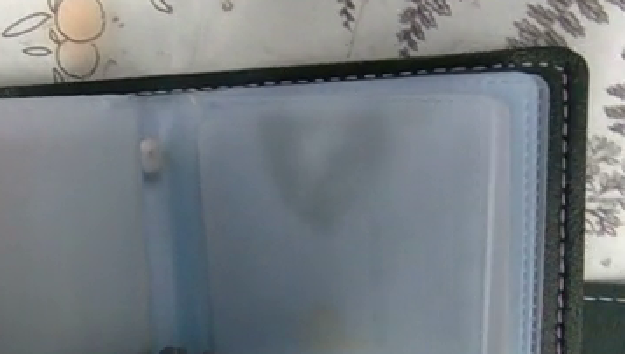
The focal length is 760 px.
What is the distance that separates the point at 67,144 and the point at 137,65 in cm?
2.6

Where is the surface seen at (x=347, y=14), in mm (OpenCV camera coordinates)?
(6, -29, 144)

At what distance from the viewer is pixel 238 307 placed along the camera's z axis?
5.78 inches

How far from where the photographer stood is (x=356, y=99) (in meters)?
0.143

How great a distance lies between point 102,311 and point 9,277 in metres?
0.022

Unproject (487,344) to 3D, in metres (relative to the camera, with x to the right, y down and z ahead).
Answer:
(0.032, 0.031, 0.144)

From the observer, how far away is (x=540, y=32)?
0.467 ft

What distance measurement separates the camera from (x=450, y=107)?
5.59 inches

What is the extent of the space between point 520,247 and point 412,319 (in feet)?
0.076

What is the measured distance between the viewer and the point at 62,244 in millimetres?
126

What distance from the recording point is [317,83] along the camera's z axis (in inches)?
5.69

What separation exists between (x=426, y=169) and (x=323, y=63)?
0.027 meters

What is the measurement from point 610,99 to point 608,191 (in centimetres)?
1.6

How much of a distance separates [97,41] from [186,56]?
0.71 inches

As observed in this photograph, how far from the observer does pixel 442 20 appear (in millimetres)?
143

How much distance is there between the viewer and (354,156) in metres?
0.143

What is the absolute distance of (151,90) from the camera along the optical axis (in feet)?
0.481

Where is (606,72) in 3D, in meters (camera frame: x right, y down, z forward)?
(0.049, -0.017, 0.142)
